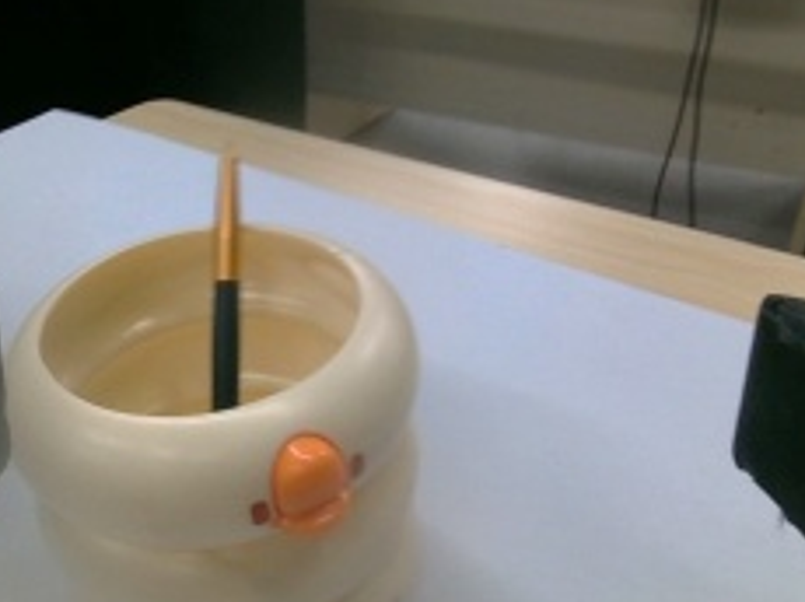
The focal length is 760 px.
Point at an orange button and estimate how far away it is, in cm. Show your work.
Position in the image: (309, 477)
Edges: (311, 435), (311, 533)
Apparent span = 533 - 435 = 98 px
True span ≈ 2.1 cm
Depth = focal length × true span / apparent span = 760 × 2.1 / 98 = 16.3 cm
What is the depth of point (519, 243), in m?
0.422
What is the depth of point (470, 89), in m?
1.581
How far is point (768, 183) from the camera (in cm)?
133.9
